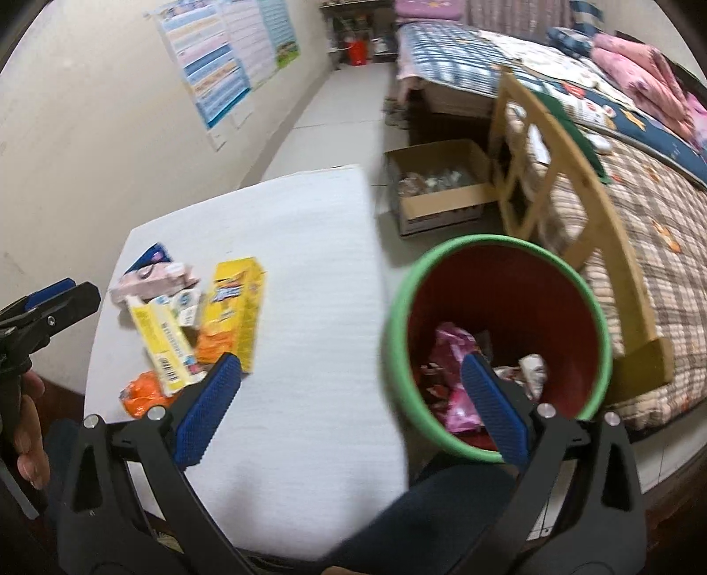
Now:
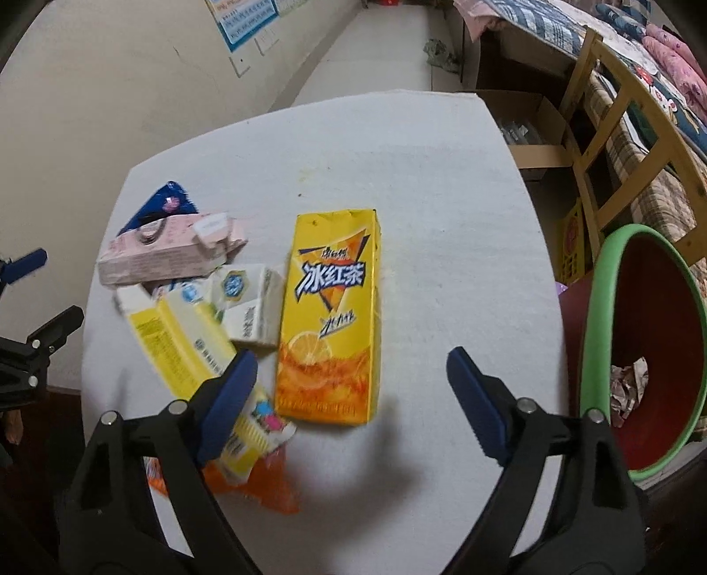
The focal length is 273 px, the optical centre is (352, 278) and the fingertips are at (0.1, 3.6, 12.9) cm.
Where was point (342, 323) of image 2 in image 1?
[228, 315]
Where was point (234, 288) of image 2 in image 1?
[185, 300]
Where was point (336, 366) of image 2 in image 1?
[222, 335]
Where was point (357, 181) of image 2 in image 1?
[260, 240]
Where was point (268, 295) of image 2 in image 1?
[201, 304]
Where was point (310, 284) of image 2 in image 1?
[217, 297]
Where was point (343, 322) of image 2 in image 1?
[228, 314]
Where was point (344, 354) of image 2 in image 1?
[226, 329]
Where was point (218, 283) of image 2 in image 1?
[178, 298]
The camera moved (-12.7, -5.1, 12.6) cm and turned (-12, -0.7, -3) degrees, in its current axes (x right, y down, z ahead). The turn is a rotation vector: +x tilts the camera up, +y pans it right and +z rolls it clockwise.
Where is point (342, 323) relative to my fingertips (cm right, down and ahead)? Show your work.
Match in image 1: (228, 315)
Lens distortion: too large to triangulate
Depth by eye ≈ 15.3 cm
Right of the camera = (x - centre x) · depth / focal length = (342 - 352) · 15.3 / 273 = -0.6 cm
Down from the camera = (y - centre y) · depth / focal length = (323 - 278) · 15.3 / 273 = 2.5 cm
Offset = (right, down, depth) - fingertips = (-0.6, 2.5, 15.3) - (0.1, 3.6, 12.9) = (-0.7, -1.1, 2.4) cm
Would the fingertips close on that exact spot? no
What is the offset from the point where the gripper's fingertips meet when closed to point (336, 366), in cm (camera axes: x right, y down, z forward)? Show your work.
Match in image 1: (222, 335)
Lens distortion: too large to triangulate
Depth by eye ≈ 14.4 cm
Right of the camera ≈ -0.9 cm
Down from the camera ≈ 4.8 cm
Offset = (right, down, depth) - fingertips = (-0.9, 4.8, 14.4) - (0.1, 3.6, 12.9) = (-1.0, 1.2, 1.5) cm
Would the fingertips close on that exact spot? maybe
